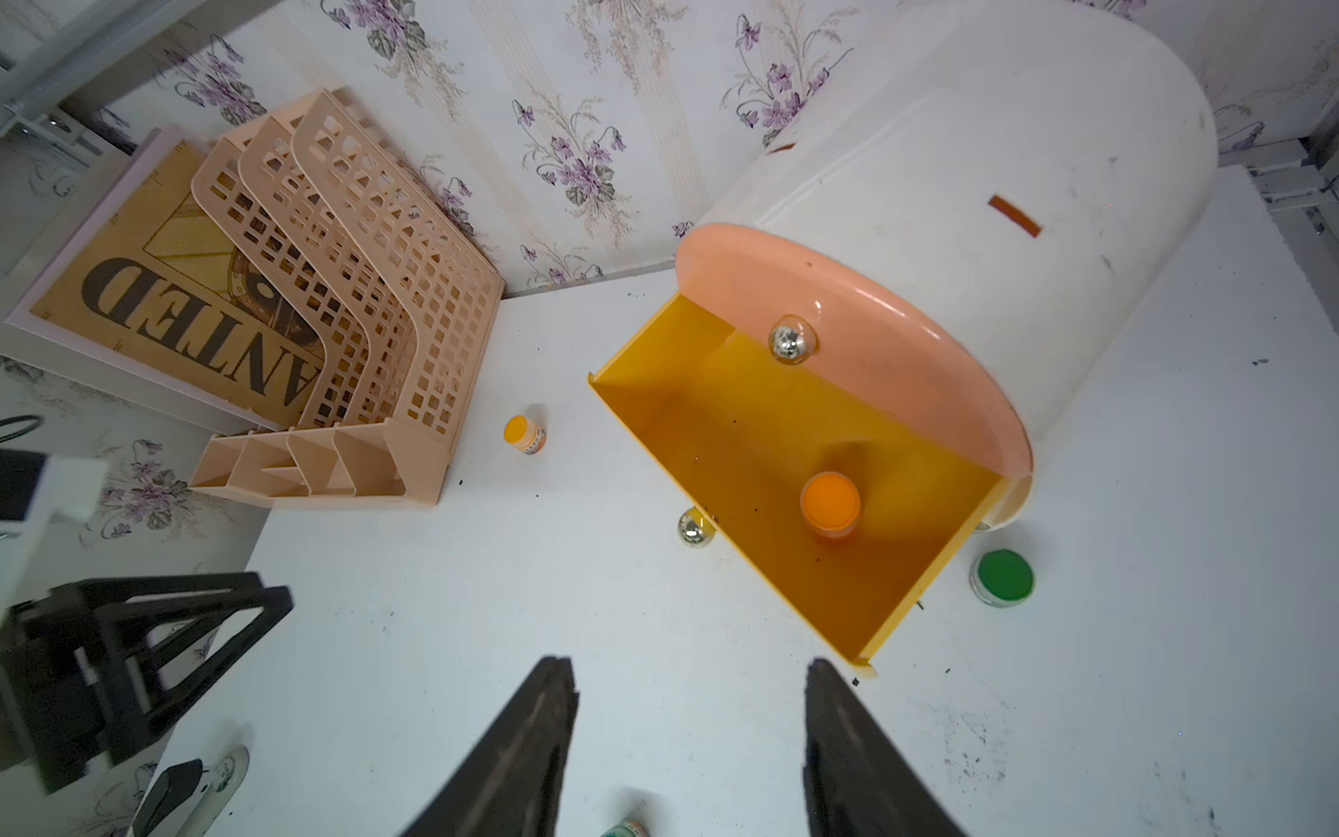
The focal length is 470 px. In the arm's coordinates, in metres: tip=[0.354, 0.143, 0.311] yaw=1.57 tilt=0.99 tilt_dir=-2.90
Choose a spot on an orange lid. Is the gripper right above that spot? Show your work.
Orange lid: pixel (830, 498)
Going straight down, the gripper lands at: (819, 683)
Gap right in the image ≈ 0.030 m
Gap up in the image ≈ 0.089 m
Image right, in the arm's axes = (cos(yaw), sin(yaw)) = (cos(1.57), sin(1.57)) = (0.001, 1.000)
Image up, in the arm's axes = (-sin(yaw), cos(yaw)) = (-1.000, 0.001)
Move = gap right × image right + gap up × image up = 0.030 × (0.001, 1.000) + 0.089 × (-1.000, 0.001) = (-0.089, 0.030) m
Target = tip + move = (0.354, 0.143) + (-0.089, 0.030) = (0.265, 0.173) m
Distance to move = √((-0.089)² + 0.030²) = 0.094 m
Lined up (within 0.02 m)? 0.094 ≥ 0.02, so no
